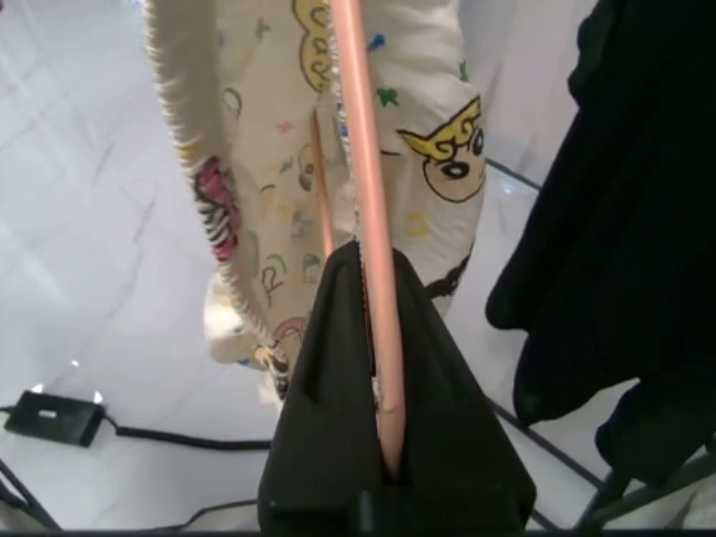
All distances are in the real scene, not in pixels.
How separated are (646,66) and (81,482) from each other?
4.161 ft

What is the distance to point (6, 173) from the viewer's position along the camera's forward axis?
5.340 ft

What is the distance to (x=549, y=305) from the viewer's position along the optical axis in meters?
0.682

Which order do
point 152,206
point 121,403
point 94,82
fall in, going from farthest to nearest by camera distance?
1. point 94,82
2. point 152,206
3. point 121,403

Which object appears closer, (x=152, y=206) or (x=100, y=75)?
(x=152, y=206)

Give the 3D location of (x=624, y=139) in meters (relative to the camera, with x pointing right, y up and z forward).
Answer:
(0.275, 0.134, 0.516)

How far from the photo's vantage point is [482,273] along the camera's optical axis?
1393 mm

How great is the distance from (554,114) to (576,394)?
2.949ft

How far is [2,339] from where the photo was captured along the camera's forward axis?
4.098ft

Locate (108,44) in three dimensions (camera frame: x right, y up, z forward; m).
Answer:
(-1.136, 1.024, 2.112)

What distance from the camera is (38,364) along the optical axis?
3.965 ft

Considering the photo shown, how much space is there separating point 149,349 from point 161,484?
348 millimetres

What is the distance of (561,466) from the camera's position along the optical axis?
107.8cm

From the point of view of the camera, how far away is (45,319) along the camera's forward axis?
1.286m

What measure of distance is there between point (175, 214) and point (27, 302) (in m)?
0.496

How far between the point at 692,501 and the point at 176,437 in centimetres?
99.9

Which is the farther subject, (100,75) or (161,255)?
(100,75)

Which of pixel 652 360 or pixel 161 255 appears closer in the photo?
pixel 652 360

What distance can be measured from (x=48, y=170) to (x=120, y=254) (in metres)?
0.531

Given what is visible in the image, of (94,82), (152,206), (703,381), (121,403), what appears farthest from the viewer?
(94,82)

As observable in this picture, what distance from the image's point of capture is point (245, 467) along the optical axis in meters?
1.074

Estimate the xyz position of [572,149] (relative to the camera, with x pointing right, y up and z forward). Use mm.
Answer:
(253, 140, 587)

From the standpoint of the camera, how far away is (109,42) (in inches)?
83.43
